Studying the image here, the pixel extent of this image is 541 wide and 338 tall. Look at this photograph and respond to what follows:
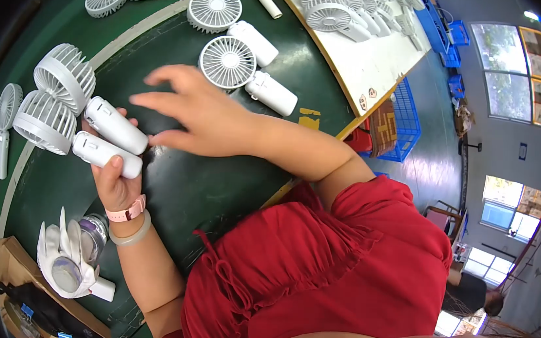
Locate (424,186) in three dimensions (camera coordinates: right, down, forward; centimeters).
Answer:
(195.9, 17.4, 201.2)

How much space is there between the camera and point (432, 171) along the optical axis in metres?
2.059

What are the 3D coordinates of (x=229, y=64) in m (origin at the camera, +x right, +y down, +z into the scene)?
(-0.061, -0.156, 0.266)

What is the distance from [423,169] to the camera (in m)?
1.955

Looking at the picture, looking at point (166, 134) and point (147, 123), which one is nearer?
point (166, 134)

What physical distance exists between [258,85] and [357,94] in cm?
24.0

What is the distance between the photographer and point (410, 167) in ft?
5.926

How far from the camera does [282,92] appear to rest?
0.325 meters

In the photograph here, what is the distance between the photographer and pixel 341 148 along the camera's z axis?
317 mm

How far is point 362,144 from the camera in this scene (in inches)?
34.29

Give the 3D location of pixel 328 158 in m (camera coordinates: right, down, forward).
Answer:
(0.087, -0.017, 0.297)

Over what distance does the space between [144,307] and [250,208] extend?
0.269 m

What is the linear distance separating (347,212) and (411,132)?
1.482 m

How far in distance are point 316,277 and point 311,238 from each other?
0.140 ft

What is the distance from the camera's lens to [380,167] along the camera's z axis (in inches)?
57.39

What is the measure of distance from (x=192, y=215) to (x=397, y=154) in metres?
1.259

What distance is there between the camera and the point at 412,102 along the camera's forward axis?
3.662 ft

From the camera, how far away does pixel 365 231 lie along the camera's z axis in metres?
0.188

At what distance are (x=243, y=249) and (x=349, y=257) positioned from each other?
0.381 feet
